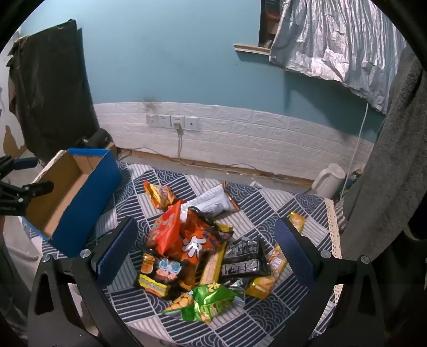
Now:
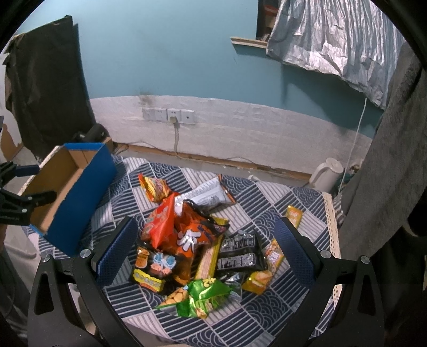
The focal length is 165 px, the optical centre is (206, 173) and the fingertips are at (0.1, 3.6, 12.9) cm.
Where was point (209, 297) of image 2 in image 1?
[214, 302]
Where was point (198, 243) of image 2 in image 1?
[203, 249]
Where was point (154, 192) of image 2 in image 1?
[160, 199]
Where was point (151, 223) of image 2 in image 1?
[157, 229]
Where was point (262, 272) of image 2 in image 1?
[265, 277]
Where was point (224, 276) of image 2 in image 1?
[228, 281]
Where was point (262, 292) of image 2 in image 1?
[265, 297]
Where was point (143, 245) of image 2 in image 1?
[149, 251]
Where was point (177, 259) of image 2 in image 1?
[182, 265]
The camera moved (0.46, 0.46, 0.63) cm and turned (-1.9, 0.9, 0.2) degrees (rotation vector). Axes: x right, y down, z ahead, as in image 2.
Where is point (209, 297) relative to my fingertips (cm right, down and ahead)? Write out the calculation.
Match in image 1: (214, 302)
Lens distortion: too large to triangulate
Depth: about 18.9 cm
Right of the camera: about 0.4 cm
Down from the camera: about 18.1 cm
From the fingertips = (right, down, depth) - fingertips = (0.4, 18.1, 18.9) - (0.1, 3.6, 12.9) = (0.3, 14.5, 6.0) cm
Between the fingers? no
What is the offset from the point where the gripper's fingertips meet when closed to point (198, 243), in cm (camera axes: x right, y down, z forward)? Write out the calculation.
Match in image 1: (203, 249)
Lens distortion: small
With the camera's turn undone = (203, 249) rotated by (1.9, -0.9, -0.2) degrees = (201, 243)
Disparity in x = 201 - 198 = 3 px, too small to triangulate
Depth: about 25.7 cm
Right of the camera: about -1.4 cm
Down from the camera: about 11.6 cm
From the fingertips = (right, down, depth) - fingertips = (-1.4, 11.6, 25.7) - (0.1, 3.6, 12.9) = (-1.5, 8.0, 12.8) cm
Between the fingers? no
